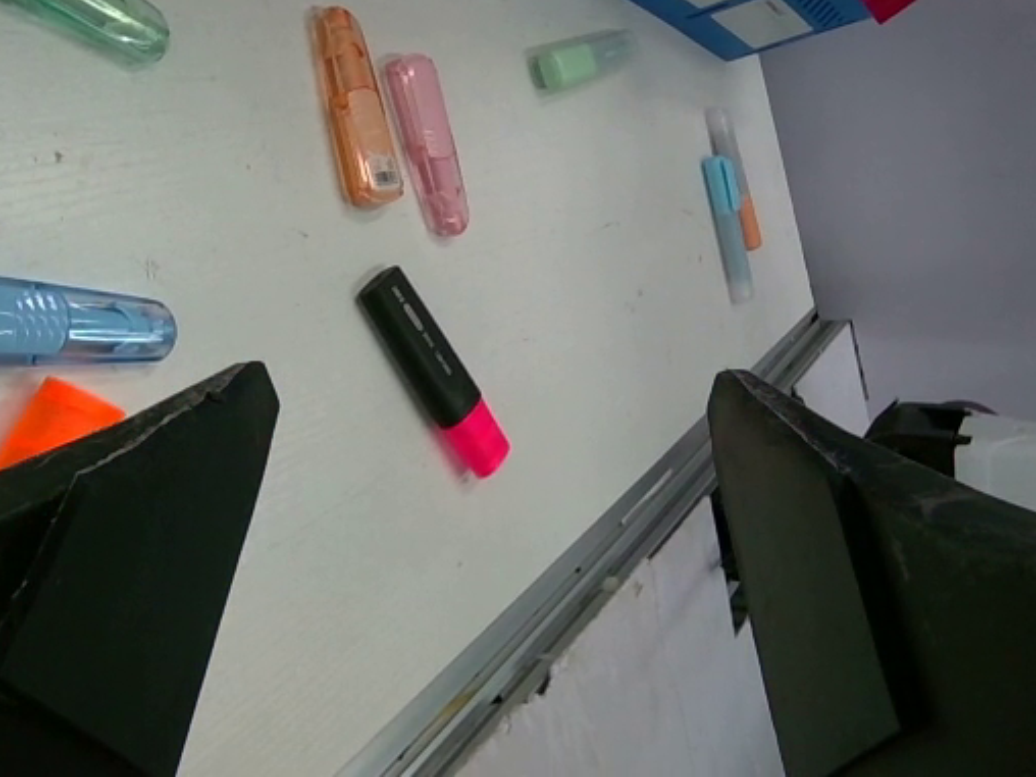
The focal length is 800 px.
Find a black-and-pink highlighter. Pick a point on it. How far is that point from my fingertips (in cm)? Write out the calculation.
Where the fingertips would meet: pixel (487, 385), depth ≈ 14.9 cm
Black-and-pink highlighter: pixel (431, 374), depth ≈ 35.1 cm
Ahead = object depth - fingertip depth = 35.1 - 14.9 = 20.2 cm
Right of the fingertips ≈ -3.2 cm
Down from the fingertips ≈ 1.8 cm
Distance = √(ahead² + right² + down²) = √(20.2² + (-3.2)² + 1.8²) = 20.5 cm
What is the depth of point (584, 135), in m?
0.497
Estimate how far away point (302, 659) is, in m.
0.298
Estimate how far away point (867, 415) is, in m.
0.894
